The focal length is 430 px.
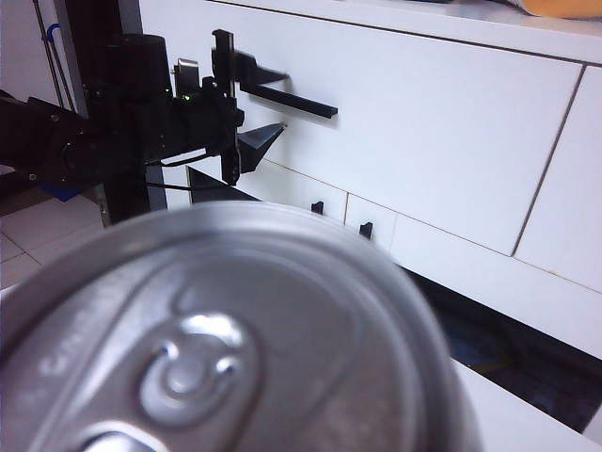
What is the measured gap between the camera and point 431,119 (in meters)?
0.432

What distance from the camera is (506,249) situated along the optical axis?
43.8 cm

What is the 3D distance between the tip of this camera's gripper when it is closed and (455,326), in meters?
0.473

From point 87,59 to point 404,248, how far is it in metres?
1.553

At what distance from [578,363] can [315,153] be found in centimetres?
37.2

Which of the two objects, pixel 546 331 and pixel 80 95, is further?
pixel 80 95

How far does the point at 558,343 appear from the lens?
44.5cm

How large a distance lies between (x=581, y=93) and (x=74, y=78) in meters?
1.743

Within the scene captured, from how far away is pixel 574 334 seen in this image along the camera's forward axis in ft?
1.409

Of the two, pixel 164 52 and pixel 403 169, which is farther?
pixel 403 169

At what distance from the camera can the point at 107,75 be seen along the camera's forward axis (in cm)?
36.1

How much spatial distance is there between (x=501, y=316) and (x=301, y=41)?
383 millimetres

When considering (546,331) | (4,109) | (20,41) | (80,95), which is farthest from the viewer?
(20,41)

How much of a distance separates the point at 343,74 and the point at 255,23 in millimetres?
140

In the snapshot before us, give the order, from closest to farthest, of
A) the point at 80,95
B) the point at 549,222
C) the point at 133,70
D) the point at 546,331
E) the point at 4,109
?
the point at 4,109 → the point at 133,70 → the point at 549,222 → the point at 546,331 → the point at 80,95

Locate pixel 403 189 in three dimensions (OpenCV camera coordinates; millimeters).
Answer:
(111, -40, 486)

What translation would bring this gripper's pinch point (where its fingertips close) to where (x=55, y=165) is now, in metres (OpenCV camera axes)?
(-0.191, -0.084, 0.246)

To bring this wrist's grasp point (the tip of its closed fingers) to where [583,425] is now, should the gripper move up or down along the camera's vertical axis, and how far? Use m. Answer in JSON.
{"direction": "down", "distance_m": 0.180}

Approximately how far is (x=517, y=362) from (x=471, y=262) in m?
0.129

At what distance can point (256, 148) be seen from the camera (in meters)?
0.507

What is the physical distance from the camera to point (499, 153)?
0.405 m

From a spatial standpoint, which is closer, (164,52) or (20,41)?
(164,52)

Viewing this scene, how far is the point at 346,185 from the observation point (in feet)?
1.764

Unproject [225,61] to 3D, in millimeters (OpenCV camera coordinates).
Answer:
(-84, -168, 444)

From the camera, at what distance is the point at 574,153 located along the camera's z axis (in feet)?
1.197

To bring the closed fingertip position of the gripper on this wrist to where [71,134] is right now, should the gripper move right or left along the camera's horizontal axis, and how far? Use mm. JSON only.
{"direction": "left", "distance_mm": 180}

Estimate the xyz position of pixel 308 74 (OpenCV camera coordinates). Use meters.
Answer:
(0.003, -0.176, 0.505)
